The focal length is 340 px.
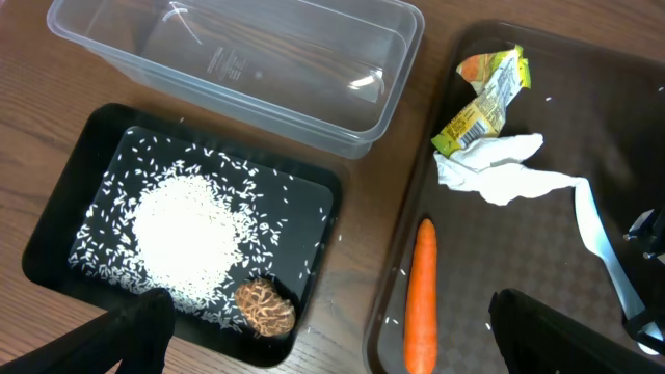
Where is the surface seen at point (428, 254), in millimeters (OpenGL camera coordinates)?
(91, -65, -328)

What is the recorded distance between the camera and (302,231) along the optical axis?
0.35 metres

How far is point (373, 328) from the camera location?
32.7 centimetres

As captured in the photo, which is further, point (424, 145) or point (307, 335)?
point (424, 145)

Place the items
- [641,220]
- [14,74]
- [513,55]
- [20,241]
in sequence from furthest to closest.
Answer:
[14,74], [20,241], [513,55], [641,220]

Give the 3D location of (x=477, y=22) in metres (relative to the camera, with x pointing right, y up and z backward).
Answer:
(0.167, 0.194, -0.394)

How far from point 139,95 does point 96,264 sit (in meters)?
0.19

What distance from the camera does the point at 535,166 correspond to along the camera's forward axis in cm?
35.6

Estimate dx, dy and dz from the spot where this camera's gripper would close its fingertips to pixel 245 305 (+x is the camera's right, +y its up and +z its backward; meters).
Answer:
(-0.083, -0.077, -0.221)

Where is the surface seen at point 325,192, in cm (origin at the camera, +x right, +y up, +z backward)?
(-1.0, -0.5, -35.8)

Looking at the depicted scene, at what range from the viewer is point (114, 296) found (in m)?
0.34

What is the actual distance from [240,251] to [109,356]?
0.28m

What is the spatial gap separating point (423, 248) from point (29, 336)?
408 mm

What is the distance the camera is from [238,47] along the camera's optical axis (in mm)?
396

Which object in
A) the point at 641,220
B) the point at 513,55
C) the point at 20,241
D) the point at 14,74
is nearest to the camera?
the point at 641,220

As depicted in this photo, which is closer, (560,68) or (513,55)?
(513,55)

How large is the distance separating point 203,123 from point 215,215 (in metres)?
0.11

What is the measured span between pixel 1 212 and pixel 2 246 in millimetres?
38

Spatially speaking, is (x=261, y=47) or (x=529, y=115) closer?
(x=529, y=115)

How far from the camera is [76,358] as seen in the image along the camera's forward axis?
0.198 feet

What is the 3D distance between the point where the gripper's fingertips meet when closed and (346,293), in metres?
0.25

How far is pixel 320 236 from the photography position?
0.35 metres

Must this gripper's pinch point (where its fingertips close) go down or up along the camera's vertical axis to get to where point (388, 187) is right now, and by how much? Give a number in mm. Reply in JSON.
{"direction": "up", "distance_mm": 34}

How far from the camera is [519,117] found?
368mm

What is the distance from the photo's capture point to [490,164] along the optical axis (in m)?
0.33

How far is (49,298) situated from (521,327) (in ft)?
1.45

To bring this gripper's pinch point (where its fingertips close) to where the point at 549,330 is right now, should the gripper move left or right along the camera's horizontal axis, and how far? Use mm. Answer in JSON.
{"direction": "right", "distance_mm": 47}
